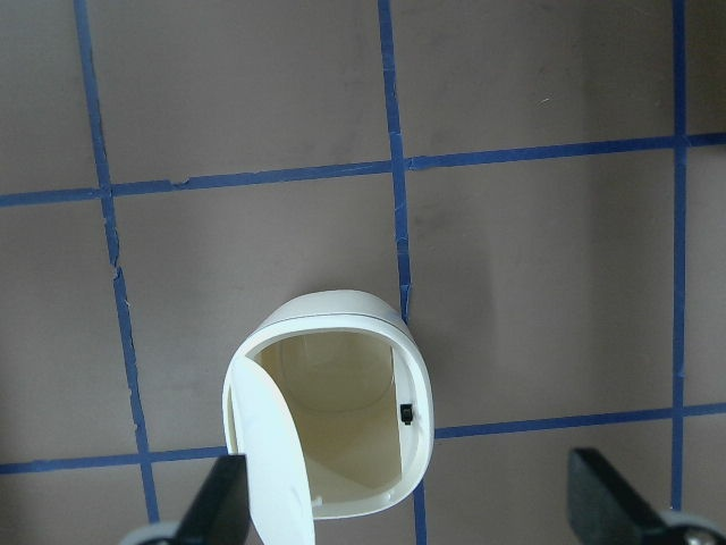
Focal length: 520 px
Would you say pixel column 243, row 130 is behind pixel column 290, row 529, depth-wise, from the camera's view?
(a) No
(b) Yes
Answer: b
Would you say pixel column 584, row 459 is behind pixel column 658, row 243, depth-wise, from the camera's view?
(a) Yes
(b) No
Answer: b
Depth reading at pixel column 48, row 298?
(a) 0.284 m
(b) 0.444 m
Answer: b
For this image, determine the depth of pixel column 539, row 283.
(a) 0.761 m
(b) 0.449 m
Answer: b
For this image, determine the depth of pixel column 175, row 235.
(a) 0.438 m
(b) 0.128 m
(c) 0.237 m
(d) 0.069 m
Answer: a
